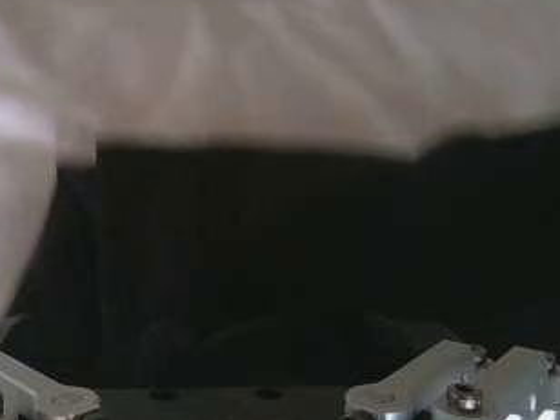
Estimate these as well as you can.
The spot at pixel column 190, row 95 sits 326 mm from the camera.
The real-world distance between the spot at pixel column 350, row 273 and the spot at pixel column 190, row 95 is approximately 115 mm.
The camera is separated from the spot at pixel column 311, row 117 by 333 mm.
